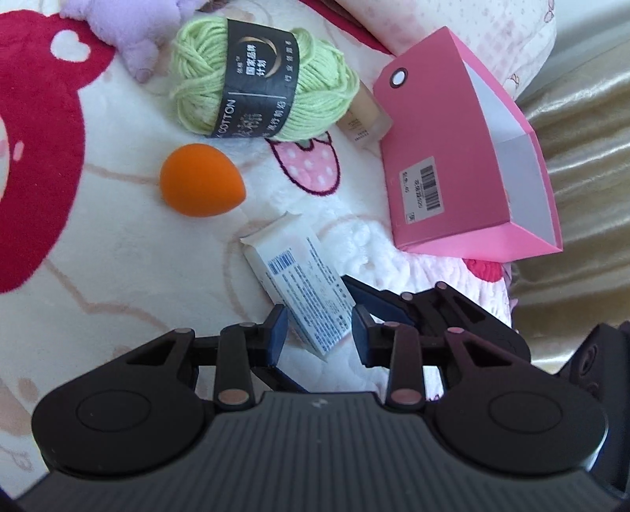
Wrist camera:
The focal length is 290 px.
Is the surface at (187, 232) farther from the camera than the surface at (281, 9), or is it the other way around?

The surface at (281, 9).

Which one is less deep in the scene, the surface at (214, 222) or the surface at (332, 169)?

The surface at (214, 222).

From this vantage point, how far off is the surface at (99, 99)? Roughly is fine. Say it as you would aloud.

Thirteen centimetres.

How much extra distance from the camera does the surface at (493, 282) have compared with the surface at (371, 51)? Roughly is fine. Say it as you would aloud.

Seven centimetres.

